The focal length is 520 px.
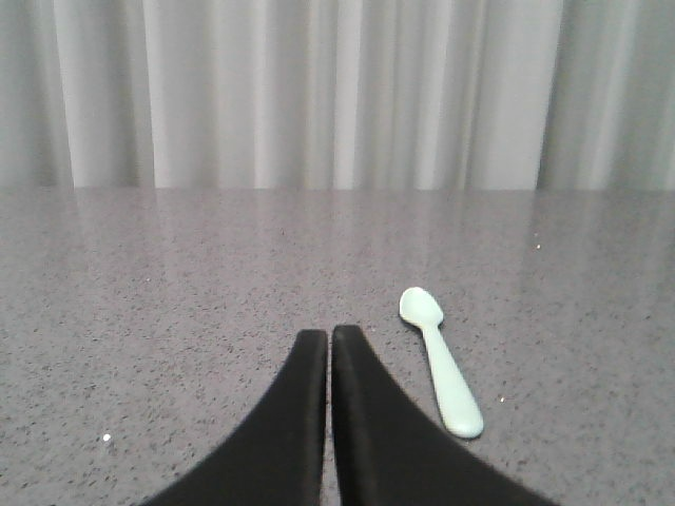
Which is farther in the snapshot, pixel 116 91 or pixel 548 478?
pixel 116 91

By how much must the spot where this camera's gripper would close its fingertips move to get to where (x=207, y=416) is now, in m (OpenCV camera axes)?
(-0.066, 0.075, 0.175)

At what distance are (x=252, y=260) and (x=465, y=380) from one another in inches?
9.77

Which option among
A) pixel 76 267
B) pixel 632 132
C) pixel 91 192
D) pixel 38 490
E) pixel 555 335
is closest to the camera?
pixel 38 490

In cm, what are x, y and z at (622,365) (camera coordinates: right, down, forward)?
(20.0, 9.1, 35.4)

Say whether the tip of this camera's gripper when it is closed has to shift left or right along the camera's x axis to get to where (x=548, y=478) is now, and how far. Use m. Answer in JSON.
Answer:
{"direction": "right", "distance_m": 0.110}

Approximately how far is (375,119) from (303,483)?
2.450ft

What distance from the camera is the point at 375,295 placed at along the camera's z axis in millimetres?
444

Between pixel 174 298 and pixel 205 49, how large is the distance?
44.4 cm

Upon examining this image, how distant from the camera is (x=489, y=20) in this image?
748 mm

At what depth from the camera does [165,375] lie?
331mm

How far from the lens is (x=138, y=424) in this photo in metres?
0.29

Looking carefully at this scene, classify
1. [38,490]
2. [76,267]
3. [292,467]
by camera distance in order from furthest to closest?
1. [76,267]
2. [38,490]
3. [292,467]

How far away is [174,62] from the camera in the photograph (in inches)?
28.35

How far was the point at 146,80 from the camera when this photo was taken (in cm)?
72.7

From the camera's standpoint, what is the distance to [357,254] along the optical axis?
1.750 feet

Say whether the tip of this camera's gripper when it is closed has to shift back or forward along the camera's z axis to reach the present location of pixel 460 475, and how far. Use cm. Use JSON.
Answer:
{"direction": "back", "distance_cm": 5.6}

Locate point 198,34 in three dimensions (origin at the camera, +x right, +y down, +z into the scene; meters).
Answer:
(-0.175, -0.273, 0.733)

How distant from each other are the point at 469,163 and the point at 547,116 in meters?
0.13

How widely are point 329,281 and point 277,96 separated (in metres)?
0.37

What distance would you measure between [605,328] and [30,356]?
0.41 m

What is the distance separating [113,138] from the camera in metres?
0.77

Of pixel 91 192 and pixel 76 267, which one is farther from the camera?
pixel 91 192

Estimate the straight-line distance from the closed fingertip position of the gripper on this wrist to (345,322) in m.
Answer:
0.28

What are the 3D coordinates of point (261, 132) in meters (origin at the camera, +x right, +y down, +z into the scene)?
(-0.091, -0.141, 0.749)

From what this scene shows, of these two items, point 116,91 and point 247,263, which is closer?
point 247,263

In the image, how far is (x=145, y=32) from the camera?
701mm
